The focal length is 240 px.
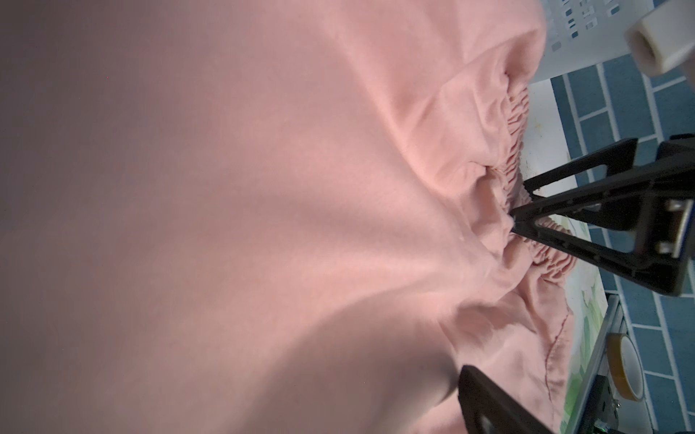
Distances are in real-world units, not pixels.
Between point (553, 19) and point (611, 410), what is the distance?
0.456 meters

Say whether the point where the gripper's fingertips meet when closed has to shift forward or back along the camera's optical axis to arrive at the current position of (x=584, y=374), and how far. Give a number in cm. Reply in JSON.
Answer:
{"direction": "forward", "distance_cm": 23.2}

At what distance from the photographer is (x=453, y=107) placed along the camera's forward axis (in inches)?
3.96

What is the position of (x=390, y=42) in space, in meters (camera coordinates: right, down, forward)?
(0.017, -0.061, 0.082)

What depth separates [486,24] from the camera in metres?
0.097

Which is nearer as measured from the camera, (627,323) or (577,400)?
(577,400)

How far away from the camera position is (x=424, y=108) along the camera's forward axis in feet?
0.313

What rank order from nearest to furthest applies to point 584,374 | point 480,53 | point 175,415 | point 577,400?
1. point 175,415
2. point 480,53
3. point 577,400
4. point 584,374

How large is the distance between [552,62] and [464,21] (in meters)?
0.258

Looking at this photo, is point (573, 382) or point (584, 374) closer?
point (573, 382)

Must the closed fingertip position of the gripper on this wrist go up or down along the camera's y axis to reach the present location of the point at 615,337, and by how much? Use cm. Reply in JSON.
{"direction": "down", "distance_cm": 10.0}

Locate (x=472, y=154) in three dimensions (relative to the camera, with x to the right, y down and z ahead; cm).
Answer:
(6.6, -3.7, 11.9)

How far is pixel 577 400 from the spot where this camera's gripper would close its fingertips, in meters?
0.388

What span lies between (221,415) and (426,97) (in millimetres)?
129

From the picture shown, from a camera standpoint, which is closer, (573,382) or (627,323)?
(573,382)

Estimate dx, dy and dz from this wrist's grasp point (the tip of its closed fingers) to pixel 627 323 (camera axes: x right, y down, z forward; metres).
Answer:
(0.555, 0.103, 0.371)

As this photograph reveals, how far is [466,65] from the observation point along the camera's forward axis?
10.1 cm

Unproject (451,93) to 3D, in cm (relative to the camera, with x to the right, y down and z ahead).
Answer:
(4.6, -5.5, 10.0)

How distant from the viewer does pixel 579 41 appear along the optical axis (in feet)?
0.755

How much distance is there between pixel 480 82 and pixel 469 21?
28mm

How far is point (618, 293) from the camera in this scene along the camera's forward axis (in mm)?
471

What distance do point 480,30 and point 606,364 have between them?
1.729ft

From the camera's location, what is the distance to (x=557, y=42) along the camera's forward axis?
241 millimetres

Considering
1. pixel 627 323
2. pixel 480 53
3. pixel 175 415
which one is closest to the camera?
pixel 175 415

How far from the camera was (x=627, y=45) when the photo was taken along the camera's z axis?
21.4 centimetres

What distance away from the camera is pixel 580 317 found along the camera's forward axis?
345mm
